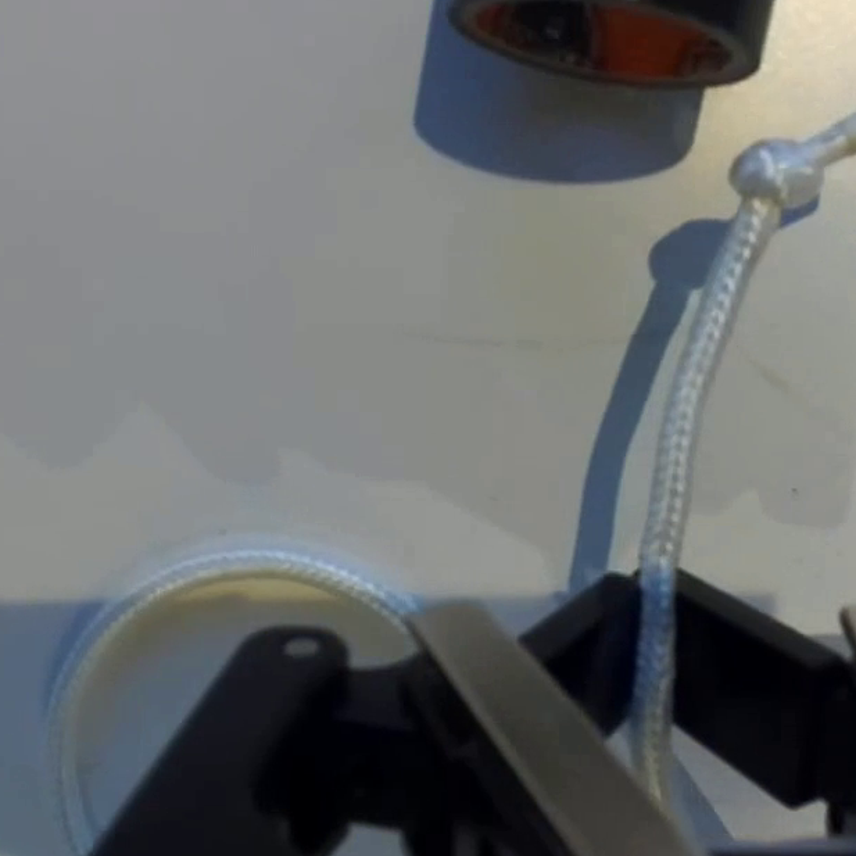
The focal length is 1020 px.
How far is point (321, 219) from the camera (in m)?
0.178
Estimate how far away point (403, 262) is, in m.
0.177
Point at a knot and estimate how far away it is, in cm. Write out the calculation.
Position in the image: (777, 171)
Edge pixels: (738, 158), (822, 186)
Size in the image = sqrt((822 - 738)^2 + (186 - 158)^2) = 89 px
Actual size: about 1.4 cm
Depth = focal length * actual size / size in the image = 1020 * 1.4 / 89 = 16.0 cm
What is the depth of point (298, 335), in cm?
18.1
